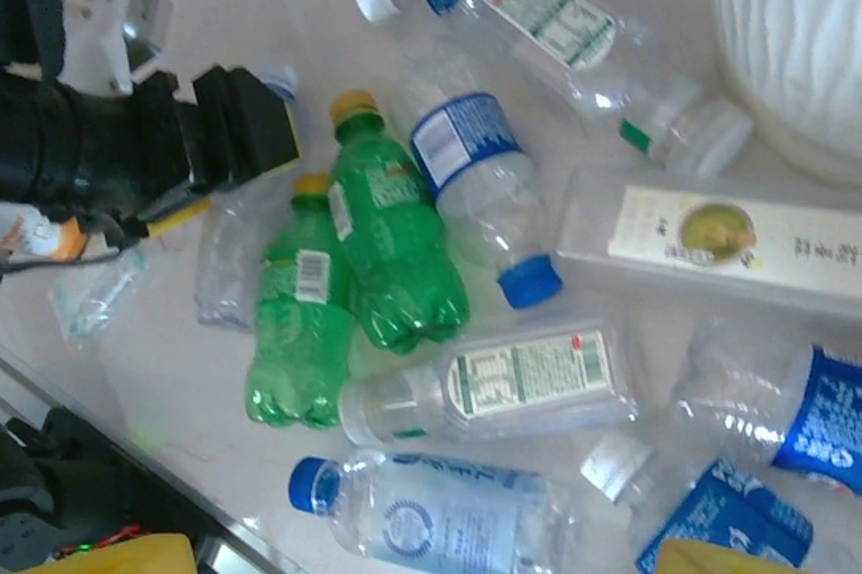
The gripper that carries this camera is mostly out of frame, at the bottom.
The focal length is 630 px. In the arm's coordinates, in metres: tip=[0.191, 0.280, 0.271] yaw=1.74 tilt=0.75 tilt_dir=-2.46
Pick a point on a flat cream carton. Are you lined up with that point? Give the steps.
Flat cream carton: pixel (770, 241)
Going straight down, the gripper lands at: (615, 494)
Gap right in the image ≈ 0.069 m
Gap up in the image ≈ 0.104 m
Image right, in the arm's axes = (cos(yaw), sin(yaw)) = (cos(1.74), sin(1.74)) = (-0.168, 0.986)
Image up, in the arm's axes = (-sin(yaw), cos(yaw)) = (-0.986, -0.168)
Move = gap right * image right + gap up * image up = 0.069 * (-0.168, 0.986) + 0.104 * (-0.986, -0.168) = (-0.114, 0.051) m
Goal = tip + move = (0.191, 0.280) + (-0.114, 0.051) = (0.077, 0.331) m
Length of the move = sqrt((-0.114)^2 + 0.051^2) = 0.125 m
Lined up (within 0.02 m)? 0.125 >= 0.02, so no
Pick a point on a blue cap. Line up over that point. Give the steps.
Blue cap: pixel (314, 485)
Going straight down, the gripper lands at: (615, 494)
Gap right in the image ≈ -0.161 m
Gap up in the image ≈ -0.001 m
Image right, in the arm's axes = (cos(yaw), sin(yaw)) = (cos(1.74), sin(1.74)) = (-0.168, 0.986)
Image up, in the arm's axes = (-sin(yaw), cos(yaw)) = (-0.986, -0.168)
Move = gap right * image right + gap up * image up = -0.161 * (-0.168, 0.986) + (-0.001) * (-0.986, -0.168) = (0.028, -0.159) m
Goal = tip + move = (0.191, 0.280) + (0.028, -0.159) = (0.219, 0.121) m
Length of the move = sqrt(0.028^2 + (-0.159)^2) = 0.161 m
Lined up already (within 0.02 m)? 0.161 >= 0.02, so no
